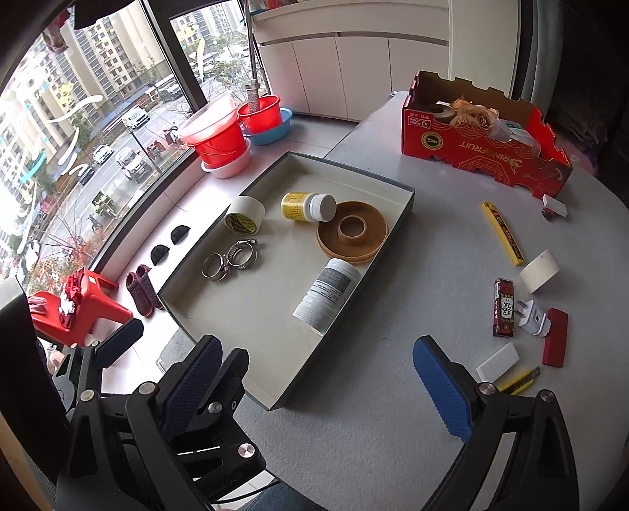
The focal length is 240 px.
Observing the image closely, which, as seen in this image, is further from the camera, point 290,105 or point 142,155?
point 290,105

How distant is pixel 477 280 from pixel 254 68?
1.55 metres

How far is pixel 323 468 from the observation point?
6.81 inches

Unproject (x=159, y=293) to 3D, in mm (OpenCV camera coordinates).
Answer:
(-202, 32, 261)

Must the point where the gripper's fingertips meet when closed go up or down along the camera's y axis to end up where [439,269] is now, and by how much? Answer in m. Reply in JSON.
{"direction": "up", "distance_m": 0.036}

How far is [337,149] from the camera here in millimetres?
378

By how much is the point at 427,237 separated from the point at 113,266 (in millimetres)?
1556

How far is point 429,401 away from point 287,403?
13.8cm

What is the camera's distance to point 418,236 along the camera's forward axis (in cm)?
27.3

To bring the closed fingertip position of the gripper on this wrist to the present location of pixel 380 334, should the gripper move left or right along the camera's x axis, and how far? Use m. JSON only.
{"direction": "right", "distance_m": 0.062}

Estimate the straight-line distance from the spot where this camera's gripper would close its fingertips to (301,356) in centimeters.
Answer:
11.5

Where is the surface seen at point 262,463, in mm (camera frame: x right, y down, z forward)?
(-22, 79, 73)

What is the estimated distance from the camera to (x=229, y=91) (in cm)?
98.3

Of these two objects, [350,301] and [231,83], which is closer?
[350,301]

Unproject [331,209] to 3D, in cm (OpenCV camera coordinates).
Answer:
(1.7, -6.7, 27.0)

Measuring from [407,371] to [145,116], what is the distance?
1.61m

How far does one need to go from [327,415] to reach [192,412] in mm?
162

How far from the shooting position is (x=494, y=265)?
0.772 ft

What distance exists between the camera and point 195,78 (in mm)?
957

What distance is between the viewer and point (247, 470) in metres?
0.07

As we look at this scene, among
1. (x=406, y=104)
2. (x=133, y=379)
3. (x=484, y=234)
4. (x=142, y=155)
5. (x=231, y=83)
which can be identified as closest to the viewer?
(x=484, y=234)

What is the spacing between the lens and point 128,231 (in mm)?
1079

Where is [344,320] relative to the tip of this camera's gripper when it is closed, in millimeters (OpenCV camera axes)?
(26, 15, 110)

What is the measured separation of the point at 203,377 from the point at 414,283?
0.22 meters

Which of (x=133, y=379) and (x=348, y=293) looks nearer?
(x=348, y=293)

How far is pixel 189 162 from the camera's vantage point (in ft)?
4.09

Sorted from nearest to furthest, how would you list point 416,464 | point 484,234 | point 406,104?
point 416,464 → point 484,234 → point 406,104
